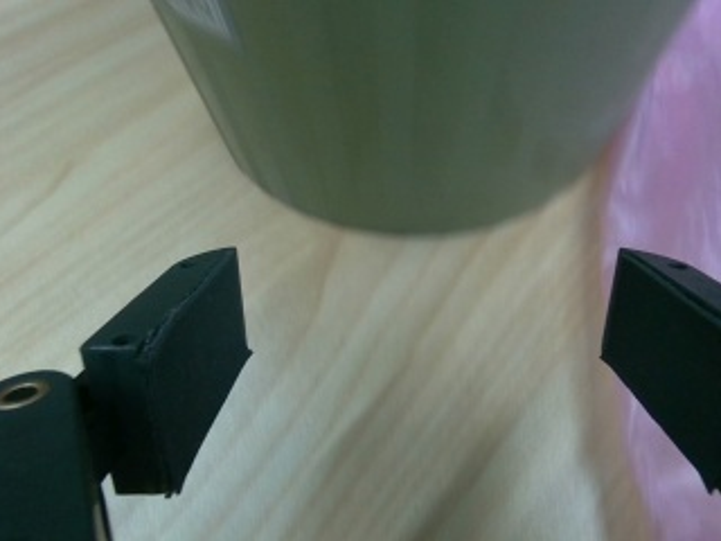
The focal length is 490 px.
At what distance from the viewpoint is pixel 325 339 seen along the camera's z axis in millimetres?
147

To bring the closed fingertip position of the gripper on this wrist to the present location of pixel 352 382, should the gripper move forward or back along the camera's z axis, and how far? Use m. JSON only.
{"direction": "forward", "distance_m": 0.027}

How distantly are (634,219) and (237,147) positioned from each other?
13.7 cm

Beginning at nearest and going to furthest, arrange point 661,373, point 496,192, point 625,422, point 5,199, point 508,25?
point 661,373 < point 508,25 < point 625,422 < point 496,192 < point 5,199

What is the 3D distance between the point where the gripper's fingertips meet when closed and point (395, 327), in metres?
0.036

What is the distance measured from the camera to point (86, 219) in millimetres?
176

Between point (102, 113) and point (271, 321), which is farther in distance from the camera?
point (102, 113)

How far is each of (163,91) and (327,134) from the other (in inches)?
4.60

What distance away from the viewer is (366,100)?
4.65 inches

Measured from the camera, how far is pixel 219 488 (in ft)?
0.417

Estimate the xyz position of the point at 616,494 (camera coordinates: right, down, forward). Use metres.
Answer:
(0.064, 0.057, 0.119)

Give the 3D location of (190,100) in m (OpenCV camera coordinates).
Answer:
(-0.071, -0.071, 0.208)

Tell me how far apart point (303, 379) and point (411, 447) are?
0.117ft

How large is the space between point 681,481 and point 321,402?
96 mm

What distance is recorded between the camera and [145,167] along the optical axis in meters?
0.188

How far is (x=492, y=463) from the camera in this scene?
12.5cm

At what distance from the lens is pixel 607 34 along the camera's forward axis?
0.109 m

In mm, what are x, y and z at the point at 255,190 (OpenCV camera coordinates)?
(-37, -29, 179)

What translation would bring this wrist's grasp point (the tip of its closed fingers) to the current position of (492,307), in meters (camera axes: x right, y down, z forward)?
(0.025, 0.004, 0.035)

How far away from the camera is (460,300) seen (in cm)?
15.0

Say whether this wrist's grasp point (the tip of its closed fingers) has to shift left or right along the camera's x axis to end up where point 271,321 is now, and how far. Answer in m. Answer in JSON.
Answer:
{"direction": "left", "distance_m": 0.043}

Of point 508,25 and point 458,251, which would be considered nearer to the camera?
point 508,25

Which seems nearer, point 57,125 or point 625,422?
point 625,422

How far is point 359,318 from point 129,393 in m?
0.088

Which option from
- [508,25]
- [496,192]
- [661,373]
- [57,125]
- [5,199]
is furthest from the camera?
[57,125]

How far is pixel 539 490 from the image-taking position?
121 mm

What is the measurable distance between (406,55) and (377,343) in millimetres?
79
